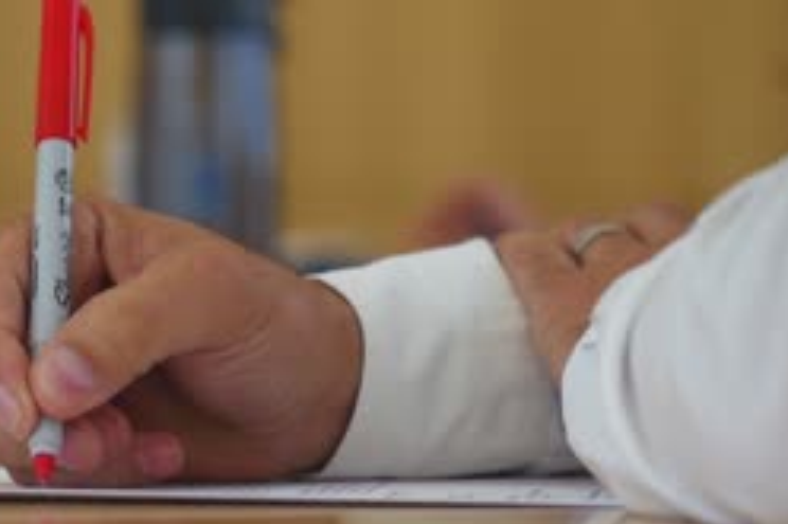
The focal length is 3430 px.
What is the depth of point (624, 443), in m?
0.92
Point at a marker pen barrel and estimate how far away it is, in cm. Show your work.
Position in the image: (52, 281)
Edges: (42, 481), (55, 141)
Span in the image = sqrt((55 - 42)^2 + (481 - 141)^2) = 340 px
Physical span: about 9.6 cm
Distance = focal length * physical span / span in the image = 3430 * 9.6 / 340 = 96.8 cm
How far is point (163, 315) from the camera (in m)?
0.96
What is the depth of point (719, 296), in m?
0.86
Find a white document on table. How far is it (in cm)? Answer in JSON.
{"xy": [227, 490], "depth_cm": 100.3}
